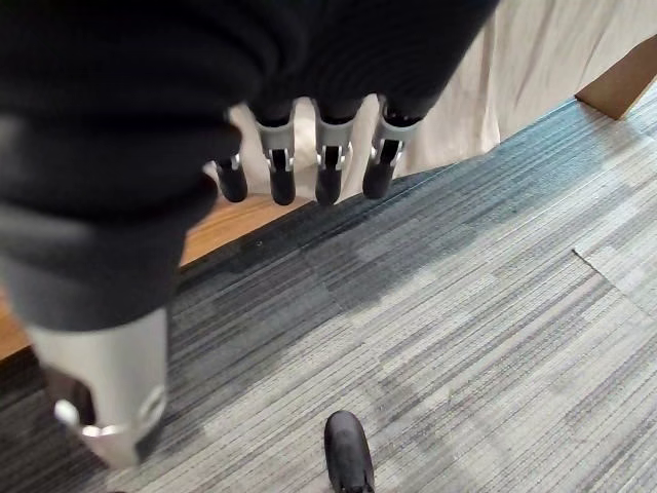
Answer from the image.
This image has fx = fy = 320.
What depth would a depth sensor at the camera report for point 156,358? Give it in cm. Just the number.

6.7

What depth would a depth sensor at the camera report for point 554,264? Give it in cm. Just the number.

67.7

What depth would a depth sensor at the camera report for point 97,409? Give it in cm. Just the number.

6.5

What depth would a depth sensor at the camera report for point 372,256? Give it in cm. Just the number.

67.5

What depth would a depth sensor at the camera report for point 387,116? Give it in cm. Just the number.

11.7

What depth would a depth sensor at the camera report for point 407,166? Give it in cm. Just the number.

43.9

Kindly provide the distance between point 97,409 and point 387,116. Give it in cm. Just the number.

12.0

